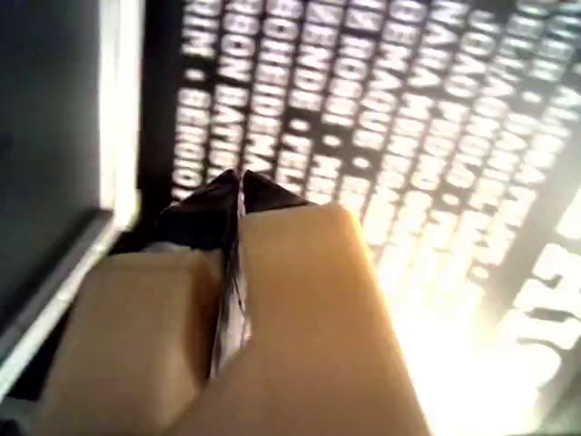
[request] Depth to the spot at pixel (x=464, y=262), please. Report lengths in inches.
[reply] 26.6 in
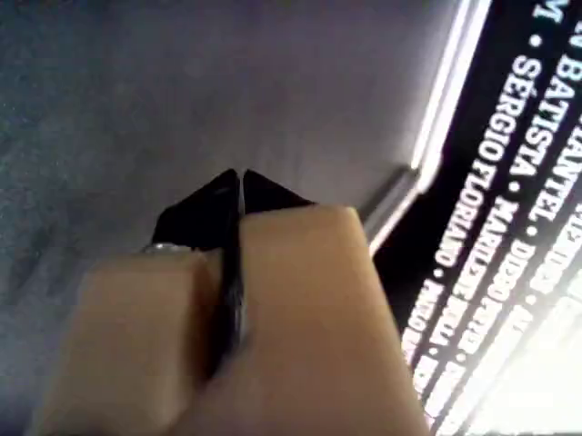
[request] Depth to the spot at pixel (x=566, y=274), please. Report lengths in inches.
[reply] 25.2 in
